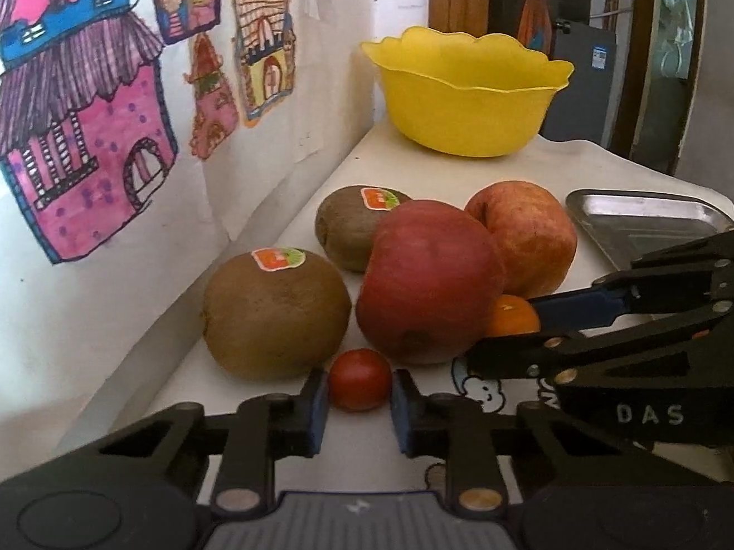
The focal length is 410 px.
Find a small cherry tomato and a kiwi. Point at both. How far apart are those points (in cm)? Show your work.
Small cherry tomato: at (361, 377), depth ≈ 15.2 cm
Kiwi: at (277, 317), depth ≈ 15.5 cm
Difference across the image ≈ 3.9 cm
Depth difference = 15.5 - 15.2 = 0.3 cm
Straight-line distance = √(difference across the image² + depth difference²) = √(3.9² + 0.3²) = 3.9 cm
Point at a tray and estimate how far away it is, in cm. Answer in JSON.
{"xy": [627, 224], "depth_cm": 29.9}
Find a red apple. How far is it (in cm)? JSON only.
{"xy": [525, 219], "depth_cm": 18.7}
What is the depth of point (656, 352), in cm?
9.2
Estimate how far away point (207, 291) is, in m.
0.162
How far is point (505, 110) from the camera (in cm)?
33.2
